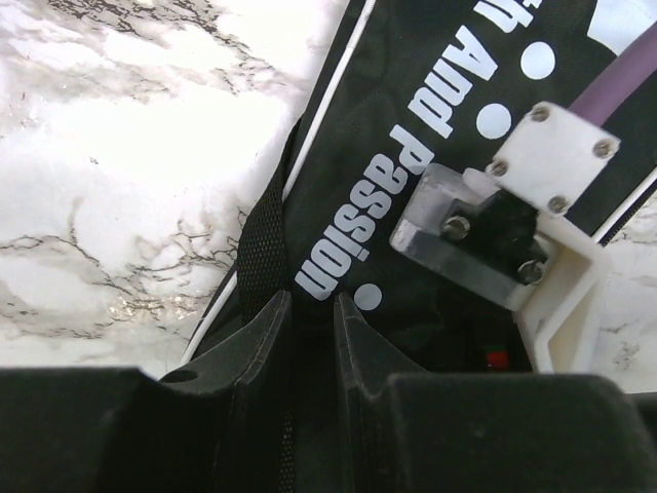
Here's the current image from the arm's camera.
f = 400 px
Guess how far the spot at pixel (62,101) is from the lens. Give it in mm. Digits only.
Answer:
149
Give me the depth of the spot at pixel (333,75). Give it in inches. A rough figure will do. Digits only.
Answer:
6
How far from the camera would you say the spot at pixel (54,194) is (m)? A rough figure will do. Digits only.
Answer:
0.15
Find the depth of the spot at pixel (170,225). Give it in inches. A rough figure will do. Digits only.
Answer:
6
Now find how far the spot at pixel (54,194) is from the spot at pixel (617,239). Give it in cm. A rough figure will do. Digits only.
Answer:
25
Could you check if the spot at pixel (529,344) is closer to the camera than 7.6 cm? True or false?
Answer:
False.
